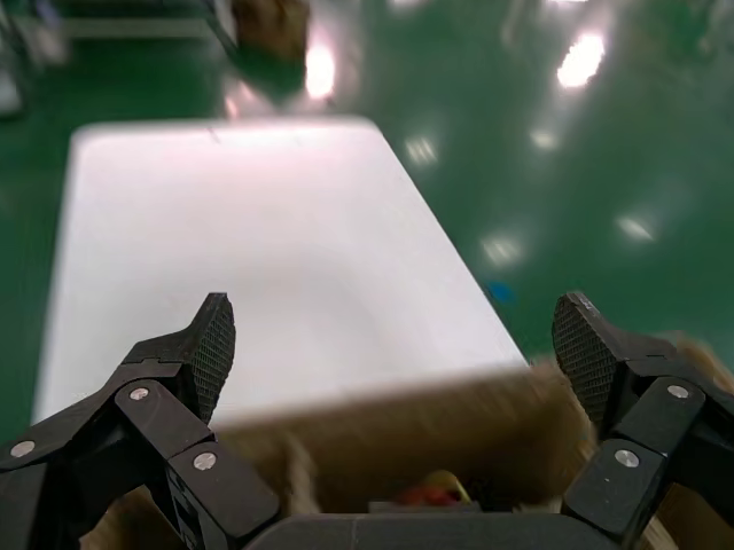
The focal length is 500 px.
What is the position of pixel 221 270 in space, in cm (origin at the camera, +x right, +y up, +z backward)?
(-19.2, 0.5, -65.7)

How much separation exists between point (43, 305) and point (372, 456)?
1.189 m

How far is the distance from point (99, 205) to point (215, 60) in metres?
1.775

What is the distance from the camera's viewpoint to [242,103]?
6.527ft

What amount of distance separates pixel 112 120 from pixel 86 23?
84.0 cm

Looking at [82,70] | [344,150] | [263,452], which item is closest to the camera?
[263,452]

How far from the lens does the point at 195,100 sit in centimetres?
196.6

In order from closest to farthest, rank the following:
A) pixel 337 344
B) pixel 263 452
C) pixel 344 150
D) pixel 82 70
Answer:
pixel 263 452
pixel 337 344
pixel 344 150
pixel 82 70

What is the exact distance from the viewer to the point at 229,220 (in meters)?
0.729

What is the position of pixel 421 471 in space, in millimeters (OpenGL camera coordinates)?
(36, -131, -332)

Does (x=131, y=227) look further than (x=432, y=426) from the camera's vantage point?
Yes

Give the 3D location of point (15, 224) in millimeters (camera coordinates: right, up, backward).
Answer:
(-981, 143, -1369)

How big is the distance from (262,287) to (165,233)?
0.561 feet

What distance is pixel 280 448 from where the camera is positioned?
0.268 m

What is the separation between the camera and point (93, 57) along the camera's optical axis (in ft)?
6.952

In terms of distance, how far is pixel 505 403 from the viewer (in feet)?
1.027

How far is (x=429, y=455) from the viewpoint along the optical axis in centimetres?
32.1

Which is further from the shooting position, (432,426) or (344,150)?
(344,150)

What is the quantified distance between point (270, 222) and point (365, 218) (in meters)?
0.144

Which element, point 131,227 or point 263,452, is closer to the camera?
point 263,452

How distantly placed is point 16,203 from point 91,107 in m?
0.589

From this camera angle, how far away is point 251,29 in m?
2.383

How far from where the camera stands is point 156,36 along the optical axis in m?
2.354
